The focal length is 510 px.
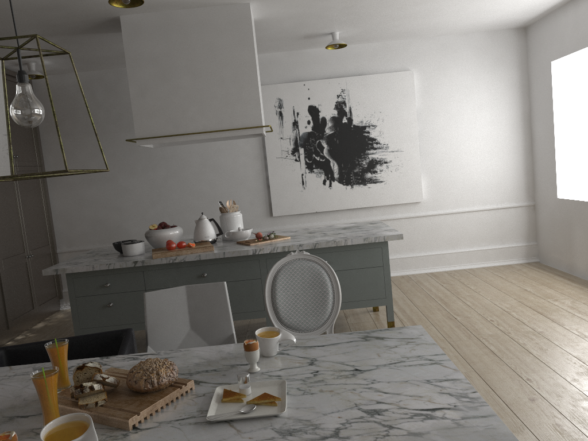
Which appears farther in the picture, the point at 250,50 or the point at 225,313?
the point at 250,50

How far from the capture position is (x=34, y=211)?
4.93 metres

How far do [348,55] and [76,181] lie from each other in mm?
3034

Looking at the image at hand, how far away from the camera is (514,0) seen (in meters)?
4.10

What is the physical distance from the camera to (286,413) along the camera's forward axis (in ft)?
4.40

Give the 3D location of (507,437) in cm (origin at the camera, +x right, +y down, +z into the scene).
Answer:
(47, 48, 113)

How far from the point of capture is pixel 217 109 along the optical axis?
357 cm

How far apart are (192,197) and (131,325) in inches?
79.2

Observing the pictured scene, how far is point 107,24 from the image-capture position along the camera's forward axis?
3.66 meters

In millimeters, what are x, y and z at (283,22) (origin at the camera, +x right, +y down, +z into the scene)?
(-80, -1580, 4066)

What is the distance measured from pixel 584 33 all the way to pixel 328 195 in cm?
260

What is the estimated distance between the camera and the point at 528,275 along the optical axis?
4756mm

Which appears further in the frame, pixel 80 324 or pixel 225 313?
pixel 80 324

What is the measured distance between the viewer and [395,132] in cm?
514

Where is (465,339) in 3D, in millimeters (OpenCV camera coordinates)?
(1122, 774, 3323)

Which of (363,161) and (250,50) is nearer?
(250,50)

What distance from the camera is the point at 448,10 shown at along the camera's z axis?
13.7 ft

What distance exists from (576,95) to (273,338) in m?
4.66

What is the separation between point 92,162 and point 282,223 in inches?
79.9

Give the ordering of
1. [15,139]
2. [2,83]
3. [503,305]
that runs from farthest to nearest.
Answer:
1. [15,139]
2. [503,305]
3. [2,83]

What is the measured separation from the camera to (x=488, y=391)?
102 inches

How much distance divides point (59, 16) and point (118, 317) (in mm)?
2051

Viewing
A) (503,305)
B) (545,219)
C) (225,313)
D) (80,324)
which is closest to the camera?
(225,313)
